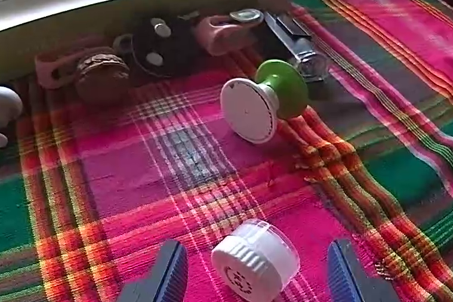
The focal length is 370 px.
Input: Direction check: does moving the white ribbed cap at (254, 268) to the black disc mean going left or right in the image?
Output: left
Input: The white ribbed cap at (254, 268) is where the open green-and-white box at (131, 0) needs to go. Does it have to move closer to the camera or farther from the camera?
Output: closer
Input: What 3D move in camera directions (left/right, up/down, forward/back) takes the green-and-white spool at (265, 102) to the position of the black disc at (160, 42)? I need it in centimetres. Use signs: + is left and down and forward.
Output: [6.0, -4.3, 4.3]
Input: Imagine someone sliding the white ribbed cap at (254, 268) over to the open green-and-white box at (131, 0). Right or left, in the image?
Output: left
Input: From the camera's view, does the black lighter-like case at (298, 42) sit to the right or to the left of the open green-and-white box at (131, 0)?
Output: right
